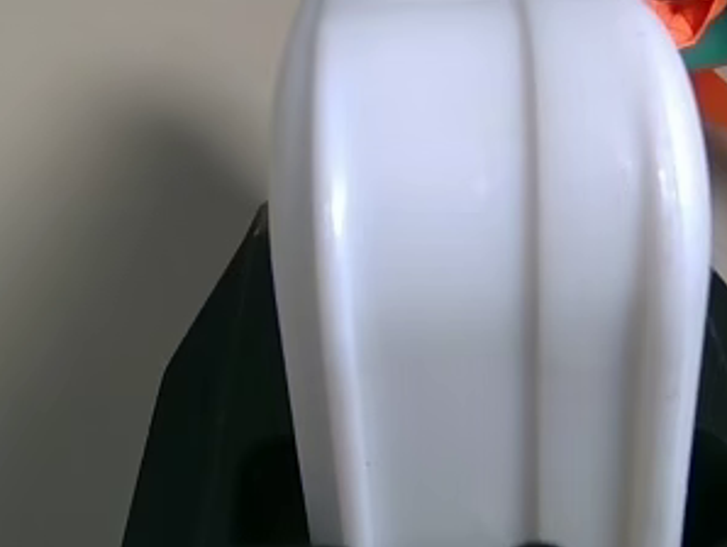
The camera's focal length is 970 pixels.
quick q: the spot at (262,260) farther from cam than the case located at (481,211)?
Yes
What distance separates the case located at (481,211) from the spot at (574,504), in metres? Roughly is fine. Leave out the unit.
0.02
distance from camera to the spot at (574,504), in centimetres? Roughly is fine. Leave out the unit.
7
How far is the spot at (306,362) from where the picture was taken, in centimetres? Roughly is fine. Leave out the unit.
7
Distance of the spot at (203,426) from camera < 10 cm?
Yes
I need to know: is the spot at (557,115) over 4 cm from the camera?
Yes
